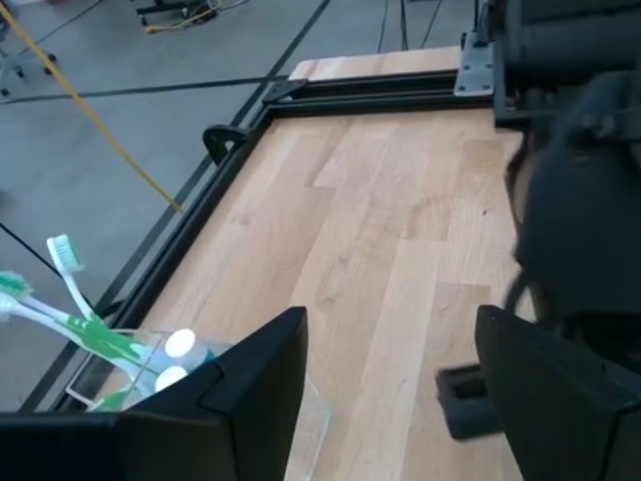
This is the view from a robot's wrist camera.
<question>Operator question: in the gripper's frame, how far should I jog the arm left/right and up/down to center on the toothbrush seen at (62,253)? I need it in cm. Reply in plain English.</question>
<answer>The alignment correction needed for the toothbrush seen at (62,253) in gripper coordinates is 22.9cm left and 6.1cm down.</answer>
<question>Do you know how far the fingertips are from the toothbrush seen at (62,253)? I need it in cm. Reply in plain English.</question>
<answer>Distance from the claw tips to the toothbrush seen at (62,253) is estimated at 31.4cm.</answer>
